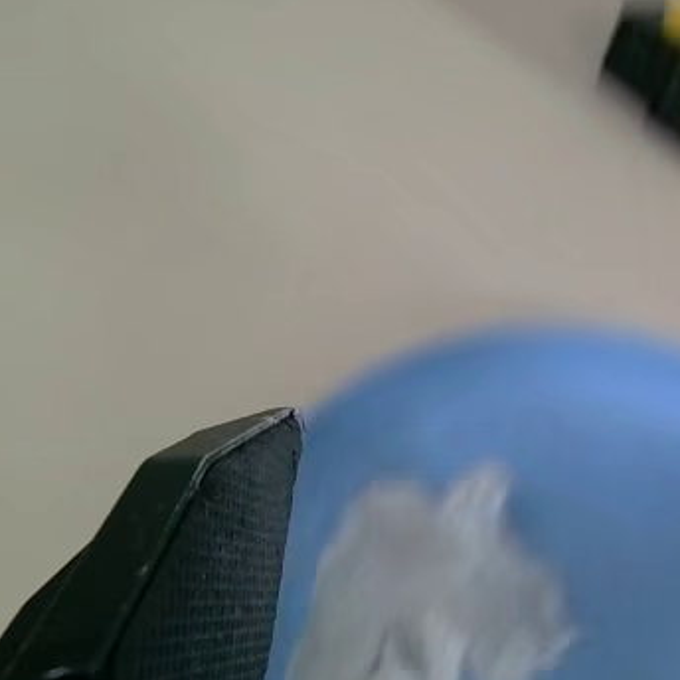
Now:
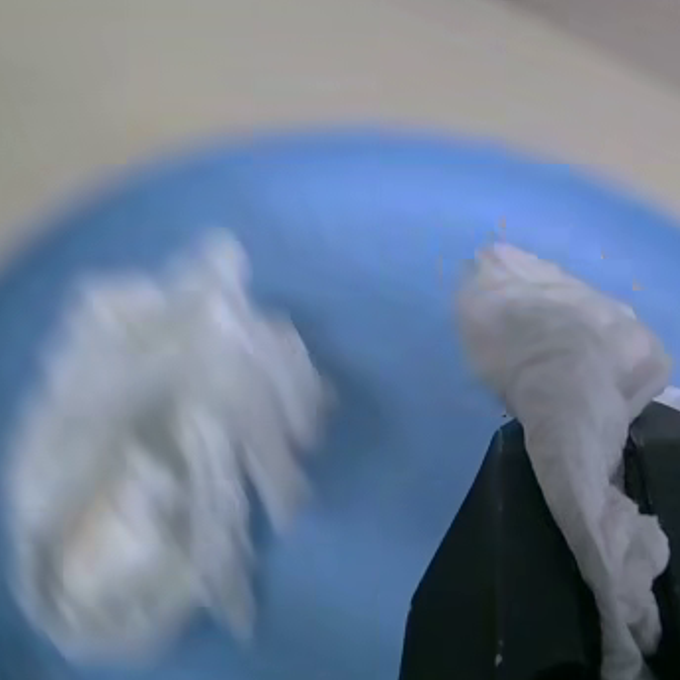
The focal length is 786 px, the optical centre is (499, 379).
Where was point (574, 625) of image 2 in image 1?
on the gripper
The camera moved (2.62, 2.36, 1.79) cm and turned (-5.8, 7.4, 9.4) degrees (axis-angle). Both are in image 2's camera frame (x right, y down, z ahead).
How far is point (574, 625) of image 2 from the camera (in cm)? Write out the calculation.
Match in image 1: it moves with the camera, so can't triangulate
Estimated depth ~ 5.9 cm
